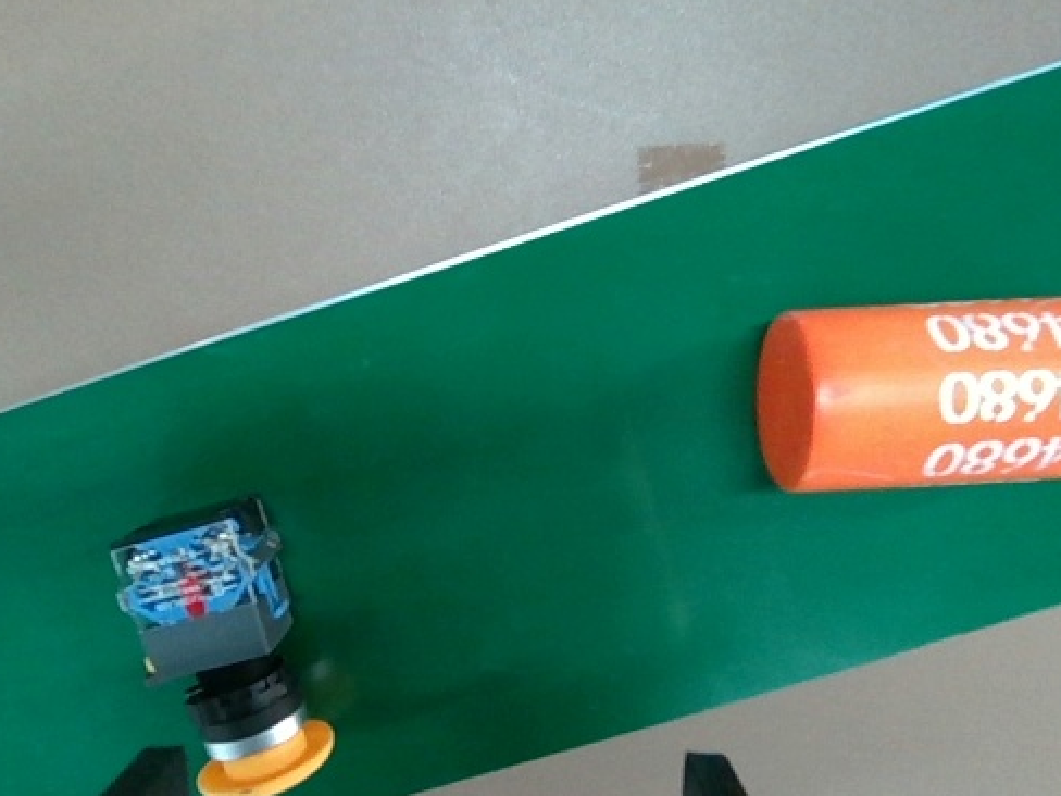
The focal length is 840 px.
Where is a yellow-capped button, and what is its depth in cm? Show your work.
Location: (209, 642)
Edges: (148, 677), (282, 640)
Span in the image = sqrt((282 - 148)^2 + (677 - 640)^2) = 139 px
Actual span ≈ 3.6 cm
Distance = focal length * actual span / span in the image = 840 * 3.6 / 139 = 21.8 cm
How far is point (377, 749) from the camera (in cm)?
25.7
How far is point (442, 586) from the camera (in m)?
0.244
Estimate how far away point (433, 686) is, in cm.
25.2
